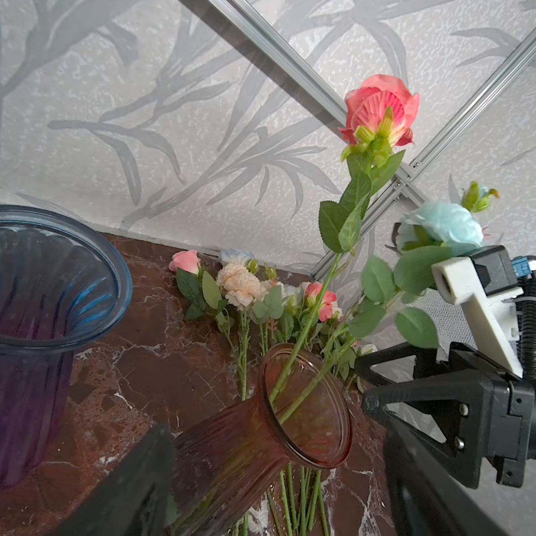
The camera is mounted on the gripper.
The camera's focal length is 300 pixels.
In a y-up frame laid over the photo, is the y component of the offset vector from the reddish vase near (232, 453) toward the purple vase near (18, 280) negative or positive? Positive.
If this photo were rotated a quarter turn clockwise, would the reddish vase near (232, 453) end up below or above the purple vase near (18, 280)? Below.
Say the purple vase near (18, 280) is blown leftward. Does it drift toward the edge or the middle of the image? The edge.
